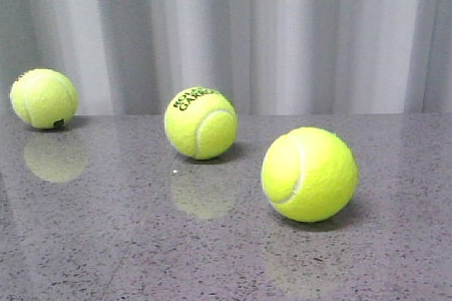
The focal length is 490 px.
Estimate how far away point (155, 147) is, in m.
0.497
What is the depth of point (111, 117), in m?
0.609
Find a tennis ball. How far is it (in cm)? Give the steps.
Pixel: (309, 171)
Opposite edges: (266, 196), (352, 153)
Size in the image = √((352 − 266)² + (196 − 153)²) = 96 px
Physical size ≈ 6.5 cm
Depth = focal length × physical size / size in the image = 490 × 6.5 / 96 = 33.2 cm
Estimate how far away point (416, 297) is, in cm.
26.1
